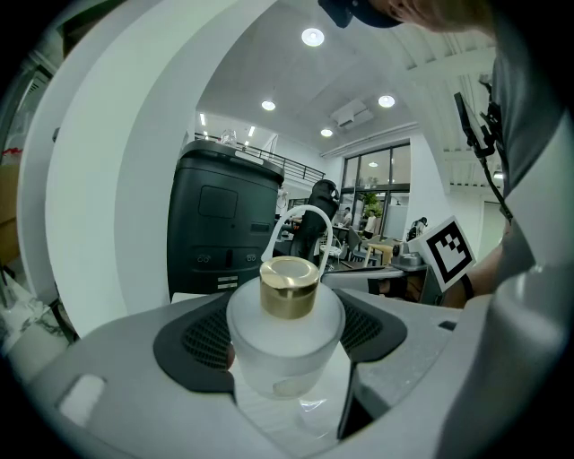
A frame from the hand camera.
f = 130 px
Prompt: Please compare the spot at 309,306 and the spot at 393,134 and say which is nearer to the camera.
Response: The spot at 309,306.

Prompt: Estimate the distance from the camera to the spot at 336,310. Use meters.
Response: 0.069 metres.

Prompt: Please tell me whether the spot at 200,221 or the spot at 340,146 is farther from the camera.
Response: The spot at 340,146.

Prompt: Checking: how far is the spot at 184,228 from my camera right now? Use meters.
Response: 0.478 metres.

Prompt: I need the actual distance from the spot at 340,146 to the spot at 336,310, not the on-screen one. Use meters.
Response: 7.591 metres.

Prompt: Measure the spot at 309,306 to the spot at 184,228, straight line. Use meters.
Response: 0.600 metres.

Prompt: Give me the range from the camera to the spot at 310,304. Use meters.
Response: 0.064 metres.

